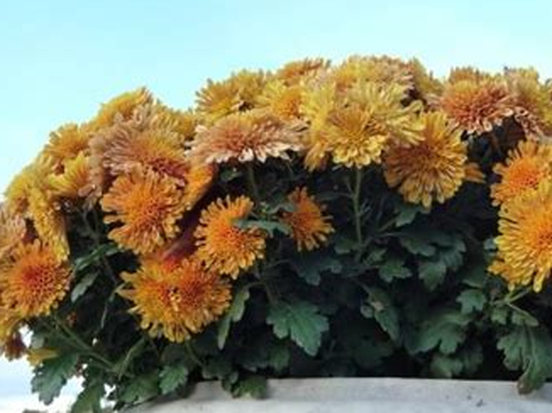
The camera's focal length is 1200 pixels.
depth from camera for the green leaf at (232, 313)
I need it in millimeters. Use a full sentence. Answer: The distance from the camera to the green leaf at (232, 313) is 1063 millimetres.
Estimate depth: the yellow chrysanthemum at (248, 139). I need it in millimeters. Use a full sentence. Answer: The picture puts the yellow chrysanthemum at (248, 139) at a depth of 1072 millimetres.
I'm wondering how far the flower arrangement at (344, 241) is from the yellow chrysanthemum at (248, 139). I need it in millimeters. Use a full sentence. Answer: The distance separating the yellow chrysanthemum at (248, 139) and the flower arrangement at (344, 241) is roughly 129 millimetres.
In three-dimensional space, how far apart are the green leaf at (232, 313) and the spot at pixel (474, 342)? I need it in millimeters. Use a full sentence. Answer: The 3D distance between the green leaf at (232, 313) and the spot at pixel (474, 342) comes to 225 millimetres.
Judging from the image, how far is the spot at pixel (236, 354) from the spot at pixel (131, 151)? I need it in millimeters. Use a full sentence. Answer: The vector from the spot at pixel (236, 354) to the spot at pixel (131, 151) has a length of 215 millimetres.
